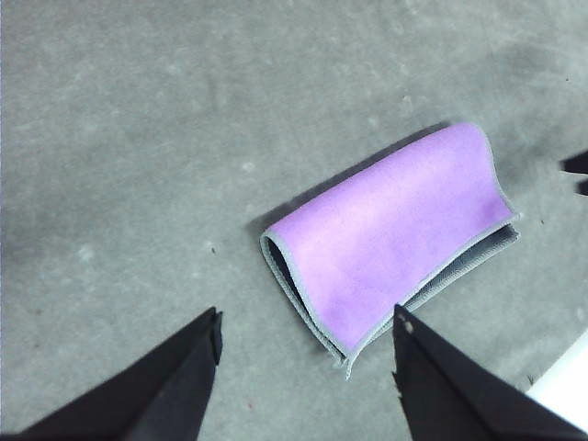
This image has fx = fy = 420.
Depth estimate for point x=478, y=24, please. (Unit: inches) approximately 18.0 inches
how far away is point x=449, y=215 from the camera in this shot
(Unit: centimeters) approximately 38.9 centimeters
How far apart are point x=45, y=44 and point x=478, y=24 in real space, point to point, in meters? approximately 0.415 meters
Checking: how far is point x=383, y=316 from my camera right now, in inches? approximately 13.3 inches
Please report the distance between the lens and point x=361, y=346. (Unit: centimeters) approximately 32.0 centimeters
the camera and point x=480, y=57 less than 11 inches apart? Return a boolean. false
